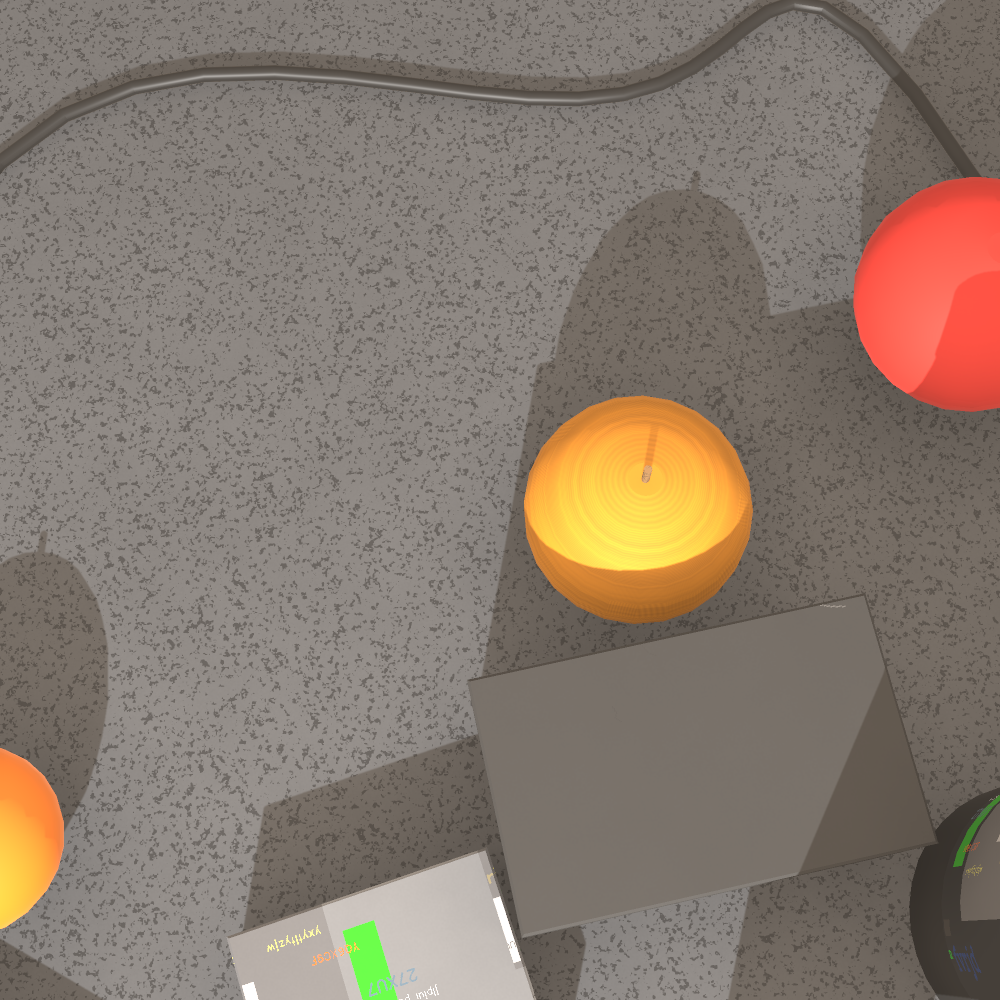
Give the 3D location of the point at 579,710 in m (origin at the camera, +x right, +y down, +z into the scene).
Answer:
(0.023, 0.061, 0.441)

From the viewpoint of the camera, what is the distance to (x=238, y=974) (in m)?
0.467

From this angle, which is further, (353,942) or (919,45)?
(919,45)

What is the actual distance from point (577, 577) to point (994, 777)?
0.160 m

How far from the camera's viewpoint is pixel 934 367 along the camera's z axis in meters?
0.496

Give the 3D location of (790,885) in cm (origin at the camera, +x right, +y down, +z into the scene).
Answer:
(9.6, 12.7, 50.0)

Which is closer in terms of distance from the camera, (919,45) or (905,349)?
(905,349)

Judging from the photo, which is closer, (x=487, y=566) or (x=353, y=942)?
(x=353, y=942)

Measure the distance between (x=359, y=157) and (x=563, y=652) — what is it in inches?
8.07

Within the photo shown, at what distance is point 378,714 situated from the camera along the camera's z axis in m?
0.517

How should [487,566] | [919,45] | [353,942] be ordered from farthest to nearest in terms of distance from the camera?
[919,45] > [487,566] > [353,942]

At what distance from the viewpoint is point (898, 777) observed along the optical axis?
0.434 meters

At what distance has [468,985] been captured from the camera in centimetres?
46.5

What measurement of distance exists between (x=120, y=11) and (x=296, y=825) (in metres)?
0.324

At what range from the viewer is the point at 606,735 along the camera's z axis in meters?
0.439

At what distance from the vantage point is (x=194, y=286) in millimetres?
563

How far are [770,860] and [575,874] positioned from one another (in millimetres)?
55

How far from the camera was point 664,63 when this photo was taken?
0.587 metres

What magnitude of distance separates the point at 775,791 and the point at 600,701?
0.056 m

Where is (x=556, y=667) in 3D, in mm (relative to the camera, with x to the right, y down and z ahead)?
(17, 49, 445)

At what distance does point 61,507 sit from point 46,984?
6.37 inches

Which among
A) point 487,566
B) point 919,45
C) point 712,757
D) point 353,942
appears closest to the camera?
point 712,757

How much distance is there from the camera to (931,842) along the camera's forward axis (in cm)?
42.9
